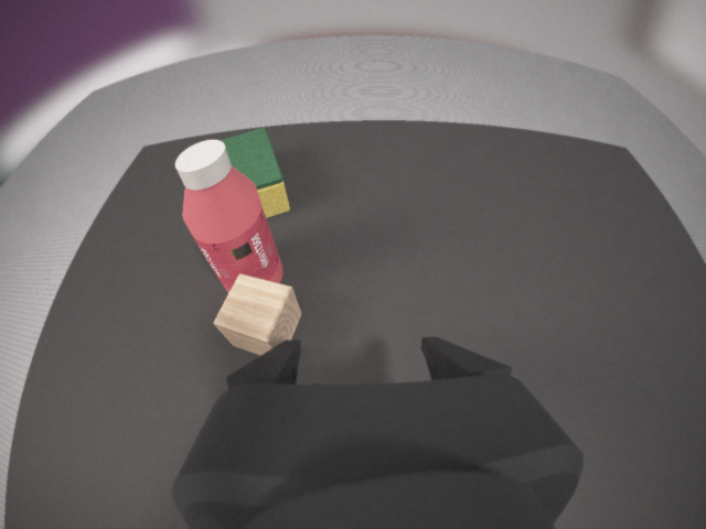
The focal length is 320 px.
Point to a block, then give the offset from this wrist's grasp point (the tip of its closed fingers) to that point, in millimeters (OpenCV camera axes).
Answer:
(258,314), offset (-61, -8, 37)

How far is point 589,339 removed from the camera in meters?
0.20

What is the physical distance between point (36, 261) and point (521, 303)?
2.60 m

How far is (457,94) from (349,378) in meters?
2.76

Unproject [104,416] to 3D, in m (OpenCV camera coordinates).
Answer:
(-0.192, 0.117, 0.178)

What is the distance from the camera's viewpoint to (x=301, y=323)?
0.23 metres

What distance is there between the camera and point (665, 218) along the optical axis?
0.28 metres

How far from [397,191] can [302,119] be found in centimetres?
208.6

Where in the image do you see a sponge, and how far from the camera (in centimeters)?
[259,168], 27.0 centimeters

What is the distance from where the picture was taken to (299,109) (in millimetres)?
2217

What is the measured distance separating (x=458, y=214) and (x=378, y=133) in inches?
6.08

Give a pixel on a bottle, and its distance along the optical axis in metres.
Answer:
(226, 216), 0.171 metres

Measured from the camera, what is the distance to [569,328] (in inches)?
8.28

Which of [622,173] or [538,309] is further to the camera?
[622,173]

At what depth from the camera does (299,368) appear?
0.21 metres

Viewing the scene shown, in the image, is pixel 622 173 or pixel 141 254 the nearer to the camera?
pixel 141 254

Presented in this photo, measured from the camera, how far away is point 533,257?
25.2cm

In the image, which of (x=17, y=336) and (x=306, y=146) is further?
(x=17, y=336)

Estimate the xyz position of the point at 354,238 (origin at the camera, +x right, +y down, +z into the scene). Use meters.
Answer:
(0.001, -0.022, 0.270)

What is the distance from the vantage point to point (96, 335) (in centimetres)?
21.9
